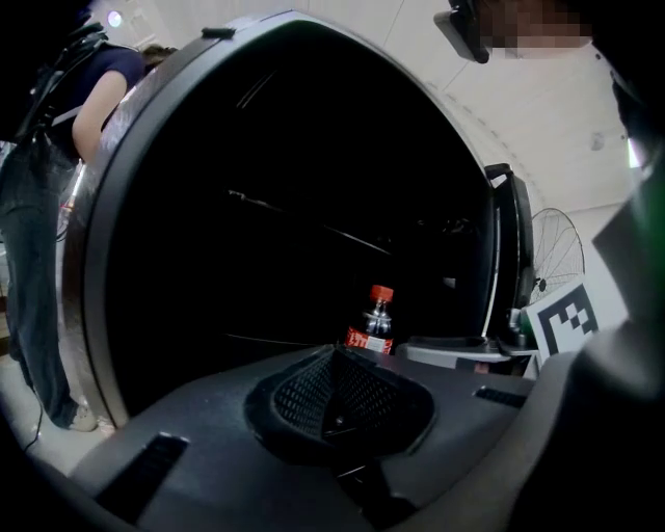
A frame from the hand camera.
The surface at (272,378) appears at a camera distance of 78 millimeters.
